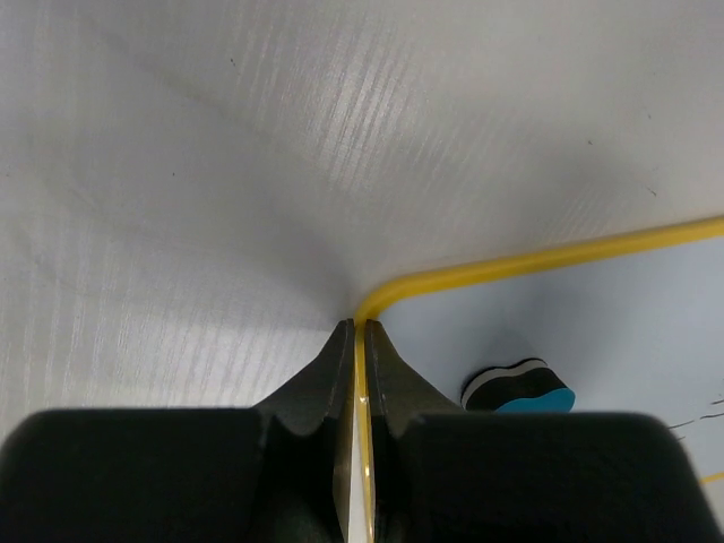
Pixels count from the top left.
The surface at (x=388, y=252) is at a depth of 13.9 centimeters.
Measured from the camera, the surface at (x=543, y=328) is 17.5 centimeters away.
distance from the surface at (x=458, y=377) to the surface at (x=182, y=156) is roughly 12.8 centimeters
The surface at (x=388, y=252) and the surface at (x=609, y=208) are 8.0 centimeters apart.
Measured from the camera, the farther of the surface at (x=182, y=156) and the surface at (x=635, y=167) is the surface at (x=635, y=167).
